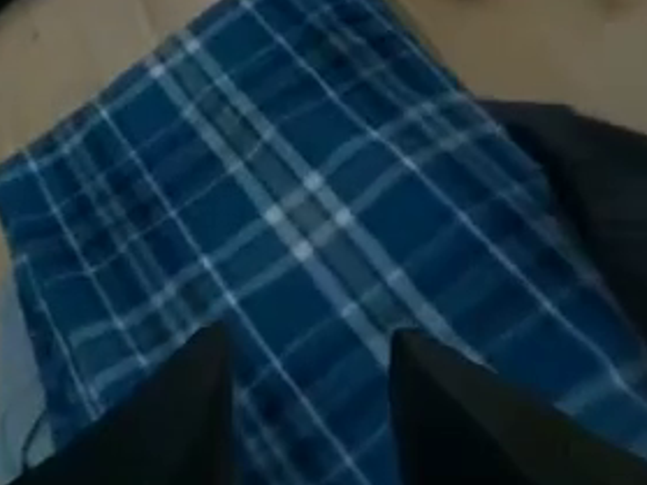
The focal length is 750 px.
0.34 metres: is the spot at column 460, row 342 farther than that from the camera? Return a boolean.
False
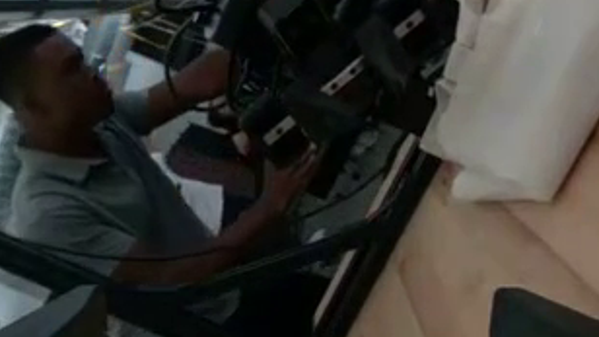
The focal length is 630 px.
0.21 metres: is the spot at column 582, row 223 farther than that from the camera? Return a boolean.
True
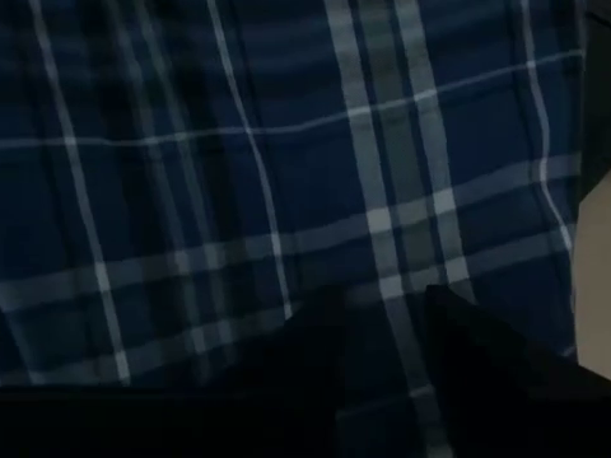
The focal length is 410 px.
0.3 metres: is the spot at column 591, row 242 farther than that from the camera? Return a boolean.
False
